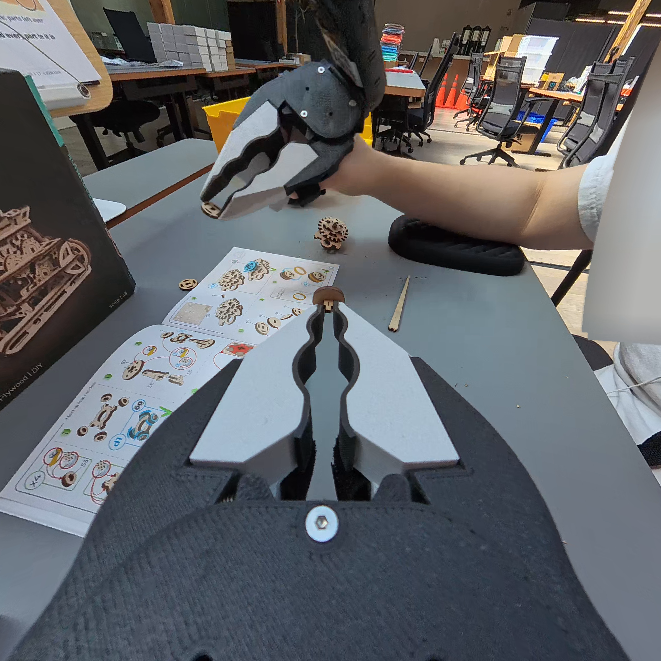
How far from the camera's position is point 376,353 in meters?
0.097

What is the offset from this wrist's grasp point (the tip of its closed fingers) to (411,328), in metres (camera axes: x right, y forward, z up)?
(0.083, 0.131, -0.013)

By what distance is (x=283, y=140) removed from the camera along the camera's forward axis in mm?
264

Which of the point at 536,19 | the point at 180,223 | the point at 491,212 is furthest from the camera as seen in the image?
the point at 536,19

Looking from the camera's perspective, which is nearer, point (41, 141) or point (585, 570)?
point (585, 570)

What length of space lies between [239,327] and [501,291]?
310 mm

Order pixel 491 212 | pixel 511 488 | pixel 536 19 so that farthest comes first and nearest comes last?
pixel 536 19, pixel 491 212, pixel 511 488

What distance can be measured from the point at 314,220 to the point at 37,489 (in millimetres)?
416

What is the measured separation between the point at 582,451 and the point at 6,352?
41.4 cm

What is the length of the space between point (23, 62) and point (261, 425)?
0.461 metres

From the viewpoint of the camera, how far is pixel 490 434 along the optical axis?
7.0 cm

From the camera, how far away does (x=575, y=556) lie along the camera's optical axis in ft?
0.522

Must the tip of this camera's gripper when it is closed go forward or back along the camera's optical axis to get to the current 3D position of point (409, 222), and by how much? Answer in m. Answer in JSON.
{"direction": "forward", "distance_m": 0.264}

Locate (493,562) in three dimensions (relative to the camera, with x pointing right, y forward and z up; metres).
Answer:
(0.027, 0.045, -0.038)

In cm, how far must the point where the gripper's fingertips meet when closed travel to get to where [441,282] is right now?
24.3

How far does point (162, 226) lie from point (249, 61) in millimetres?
4891

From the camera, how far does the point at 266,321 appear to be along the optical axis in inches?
10.56

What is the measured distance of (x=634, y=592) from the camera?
15.0 cm

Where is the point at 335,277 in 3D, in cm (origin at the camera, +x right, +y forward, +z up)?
(0.6, 33.6, 6.4)

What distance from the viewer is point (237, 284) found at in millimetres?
313

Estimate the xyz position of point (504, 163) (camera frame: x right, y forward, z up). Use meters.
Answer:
(2.335, 3.721, 2.247)

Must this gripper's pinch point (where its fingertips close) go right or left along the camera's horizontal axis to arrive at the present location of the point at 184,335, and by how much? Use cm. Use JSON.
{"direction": "left", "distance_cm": 12.8}

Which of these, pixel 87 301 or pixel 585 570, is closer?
pixel 585 570

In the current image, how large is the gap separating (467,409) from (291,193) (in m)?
0.237

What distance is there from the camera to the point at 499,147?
131.42 inches

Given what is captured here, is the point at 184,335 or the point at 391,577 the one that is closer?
the point at 391,577

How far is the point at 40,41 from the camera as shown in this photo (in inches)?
11.53
